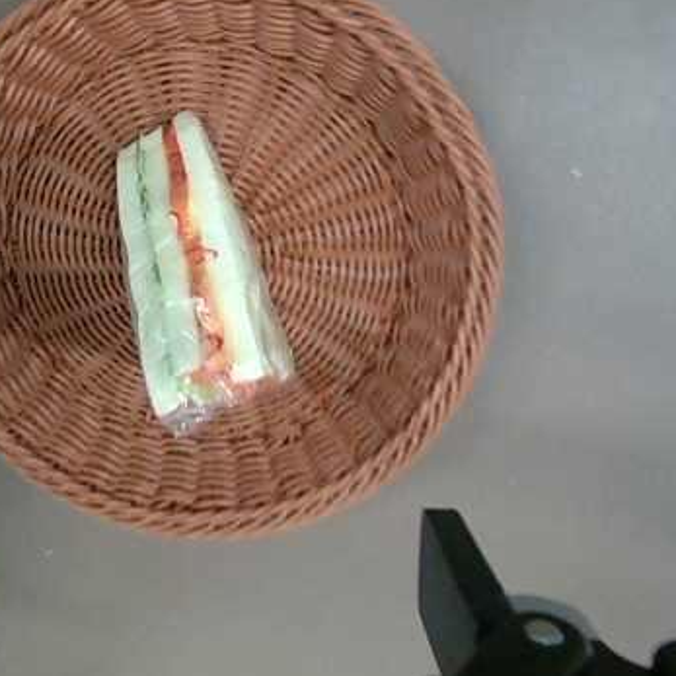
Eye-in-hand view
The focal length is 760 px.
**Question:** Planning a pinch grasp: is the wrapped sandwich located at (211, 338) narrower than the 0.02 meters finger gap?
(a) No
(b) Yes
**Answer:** (a) No

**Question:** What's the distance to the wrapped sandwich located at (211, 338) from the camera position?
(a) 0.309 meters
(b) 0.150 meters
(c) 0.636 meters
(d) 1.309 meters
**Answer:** (a) 0.309 meters

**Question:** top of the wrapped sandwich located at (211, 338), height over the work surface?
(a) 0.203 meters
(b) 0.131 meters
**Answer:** (b) 0.131 meters

